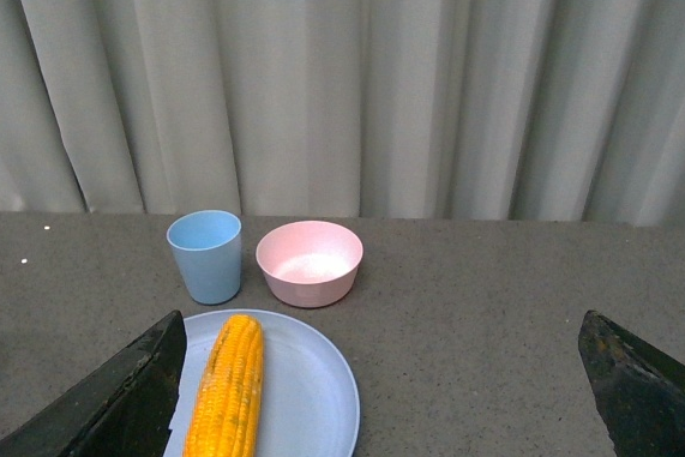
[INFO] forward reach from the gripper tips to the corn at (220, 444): 13cm
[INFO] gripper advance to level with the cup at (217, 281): 33cm
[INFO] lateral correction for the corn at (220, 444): left: 9cm
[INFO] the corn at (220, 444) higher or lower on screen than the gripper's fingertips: lower
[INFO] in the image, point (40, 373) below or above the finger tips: below
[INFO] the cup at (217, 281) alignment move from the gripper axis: left: 13cm, down: 24cm
